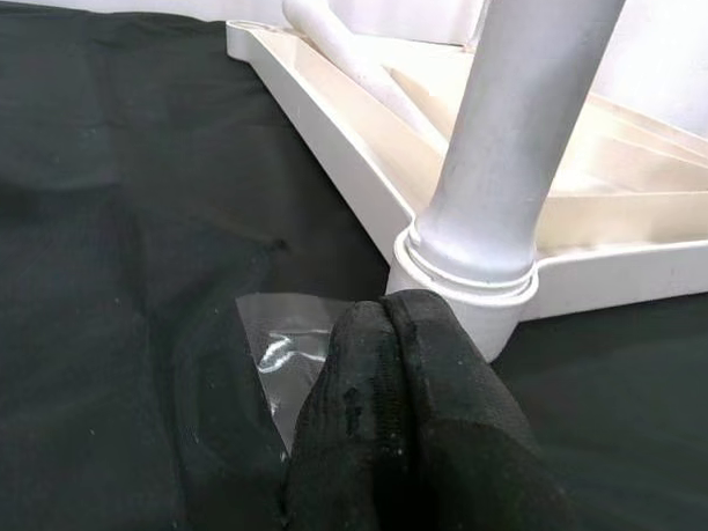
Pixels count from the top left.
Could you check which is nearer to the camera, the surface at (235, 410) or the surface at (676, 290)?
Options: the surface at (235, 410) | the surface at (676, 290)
the surface at (235, 410)
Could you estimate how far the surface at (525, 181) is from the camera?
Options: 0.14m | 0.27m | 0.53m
0.14m
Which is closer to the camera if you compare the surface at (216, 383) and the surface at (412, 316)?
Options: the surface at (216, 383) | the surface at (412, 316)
the surface at (412, 316)
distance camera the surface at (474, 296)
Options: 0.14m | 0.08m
0.14m
